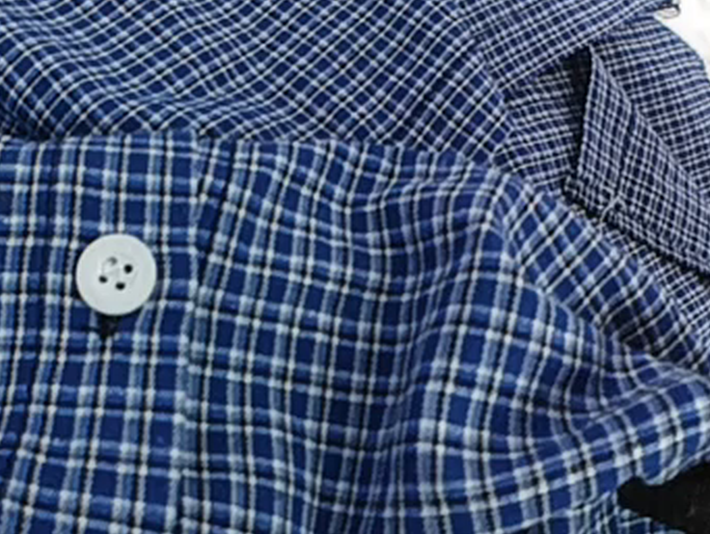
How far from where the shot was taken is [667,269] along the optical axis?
0.263 meters

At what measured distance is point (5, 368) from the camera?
0.307 ft

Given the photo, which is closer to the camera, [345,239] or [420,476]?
[420,476]

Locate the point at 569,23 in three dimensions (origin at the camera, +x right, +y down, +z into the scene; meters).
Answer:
(0.085, -0.098, 0.261)

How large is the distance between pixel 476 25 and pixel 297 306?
16.9 centimetres

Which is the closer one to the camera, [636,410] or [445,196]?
[636,410]

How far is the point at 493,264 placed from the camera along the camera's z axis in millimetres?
105

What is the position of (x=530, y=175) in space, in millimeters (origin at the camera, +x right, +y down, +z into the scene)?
(60, -32, 233)

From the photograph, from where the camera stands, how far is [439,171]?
0.125 metres

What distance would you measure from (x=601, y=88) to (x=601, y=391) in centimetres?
18.5

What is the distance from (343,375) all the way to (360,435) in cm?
1.0

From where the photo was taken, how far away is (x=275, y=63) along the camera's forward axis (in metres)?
0.189

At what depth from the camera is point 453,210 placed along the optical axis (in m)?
0.115

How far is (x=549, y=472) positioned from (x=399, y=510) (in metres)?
0.022

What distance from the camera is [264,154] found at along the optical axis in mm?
121

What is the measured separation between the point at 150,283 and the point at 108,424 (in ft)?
0.074

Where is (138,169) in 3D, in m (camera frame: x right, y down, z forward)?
(-0.035, -0.016, 0.109)

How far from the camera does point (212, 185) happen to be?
4.48 inches

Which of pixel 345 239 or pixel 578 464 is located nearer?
pixel 578 464

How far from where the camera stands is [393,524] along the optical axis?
0.095m
